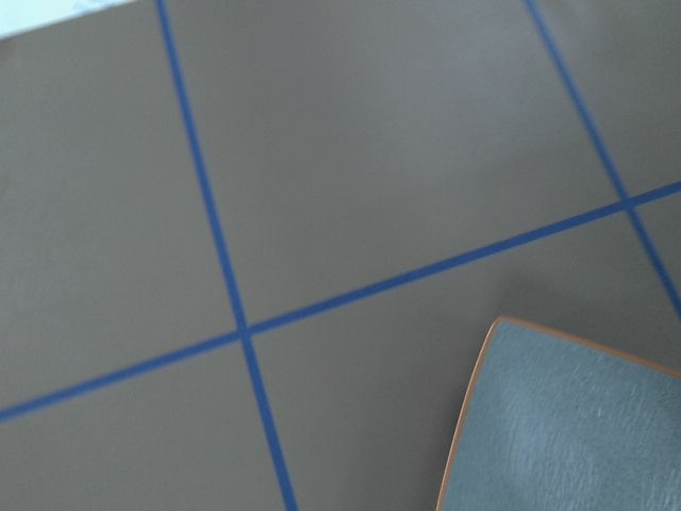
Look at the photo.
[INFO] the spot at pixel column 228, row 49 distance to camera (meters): 0.555
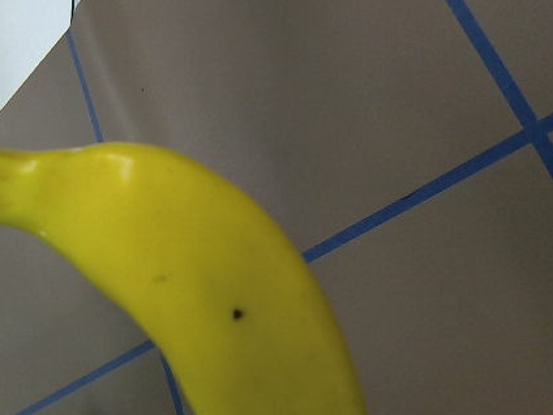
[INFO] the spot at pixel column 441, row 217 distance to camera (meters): 0.433
